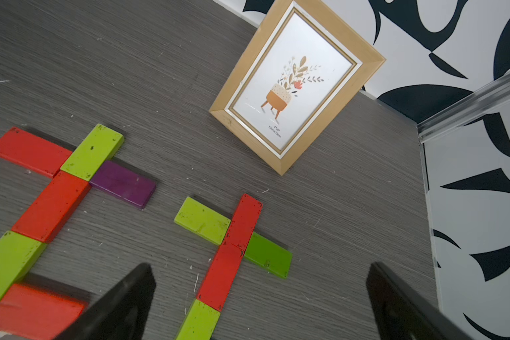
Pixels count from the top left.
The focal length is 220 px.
How far ahead along the tool axis is the lime green building block near column 195, row 217 from the TCP?
Options: 2.5 inches | 11.2 inches | 5.3 inches | 23.9 inches
5.3 inches
lateral offset of the lime green building block near column 195, row 217 from the gripper fingers?
Options: 3.2 inches right | 3.2 inches left
3.2 inches left
